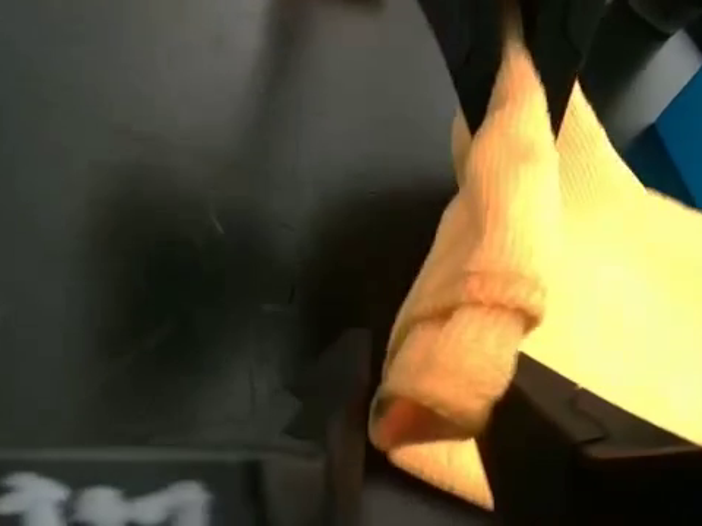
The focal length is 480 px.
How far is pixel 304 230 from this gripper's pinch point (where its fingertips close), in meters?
0.064

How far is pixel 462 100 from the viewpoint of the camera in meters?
0.105

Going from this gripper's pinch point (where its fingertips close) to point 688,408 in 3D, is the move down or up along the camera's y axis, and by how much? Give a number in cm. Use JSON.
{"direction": "down", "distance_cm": 3.2}

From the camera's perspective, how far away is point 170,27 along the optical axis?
7.23 inches

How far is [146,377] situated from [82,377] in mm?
14

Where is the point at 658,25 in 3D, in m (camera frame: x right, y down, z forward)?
(0.270, -0.208, 0.402)

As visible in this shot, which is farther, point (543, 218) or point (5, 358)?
point (5, 358)

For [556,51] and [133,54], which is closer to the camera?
[556,51]

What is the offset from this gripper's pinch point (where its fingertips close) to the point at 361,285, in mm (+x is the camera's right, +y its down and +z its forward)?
(-11, -12, 44)

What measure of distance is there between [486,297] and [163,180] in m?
0.112

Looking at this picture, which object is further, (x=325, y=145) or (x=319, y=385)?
(x=325, y=145)

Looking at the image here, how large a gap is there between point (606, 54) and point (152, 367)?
0.368 m

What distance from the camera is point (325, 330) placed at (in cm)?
14.0

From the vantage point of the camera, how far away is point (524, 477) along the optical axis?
2.79 inches

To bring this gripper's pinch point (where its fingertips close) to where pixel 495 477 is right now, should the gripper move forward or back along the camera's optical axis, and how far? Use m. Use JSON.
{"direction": "back", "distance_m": 0.026}

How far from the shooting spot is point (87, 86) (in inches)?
6.10

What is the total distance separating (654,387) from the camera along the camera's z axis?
15.6cm

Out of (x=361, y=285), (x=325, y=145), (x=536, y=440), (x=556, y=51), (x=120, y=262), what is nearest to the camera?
(x=536, y=440)

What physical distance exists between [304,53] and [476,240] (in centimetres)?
15.9

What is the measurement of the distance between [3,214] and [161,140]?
0.162ft

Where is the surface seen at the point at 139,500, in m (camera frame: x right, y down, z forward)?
(-0.016, 0.018, 0.036)

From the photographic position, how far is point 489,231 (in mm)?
78

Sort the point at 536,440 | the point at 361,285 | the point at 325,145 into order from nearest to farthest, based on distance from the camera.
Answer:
the point at 536,440 → the point at 361,285 → the point at 325,145

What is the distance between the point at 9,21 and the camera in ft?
0.515

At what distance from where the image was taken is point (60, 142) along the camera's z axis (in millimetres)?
141

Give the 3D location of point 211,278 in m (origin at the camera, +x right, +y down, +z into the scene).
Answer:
(-0.039, 0.004, 0.136)

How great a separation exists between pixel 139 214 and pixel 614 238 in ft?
0.521
